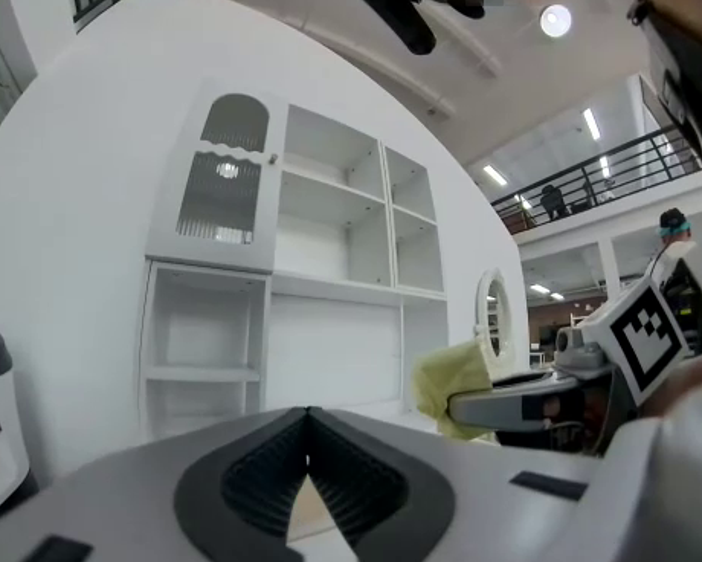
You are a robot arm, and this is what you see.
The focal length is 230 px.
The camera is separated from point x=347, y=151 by 95.8 centimetres.
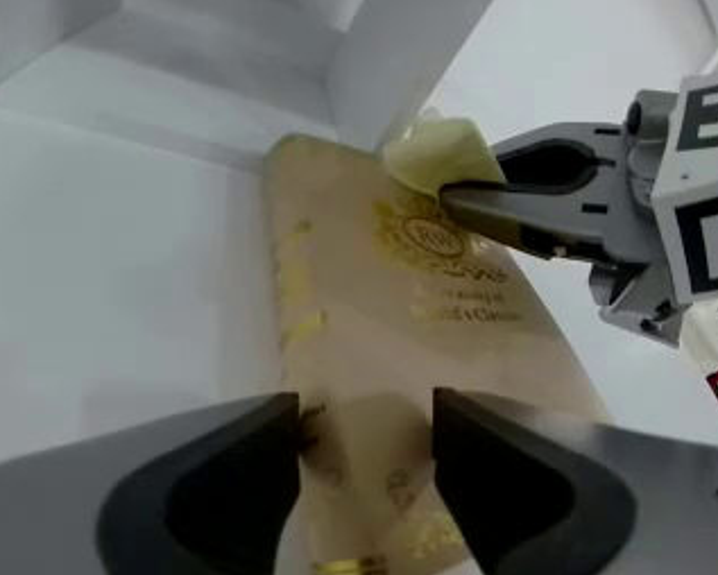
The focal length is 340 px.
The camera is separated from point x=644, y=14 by 36.0 centimetres.
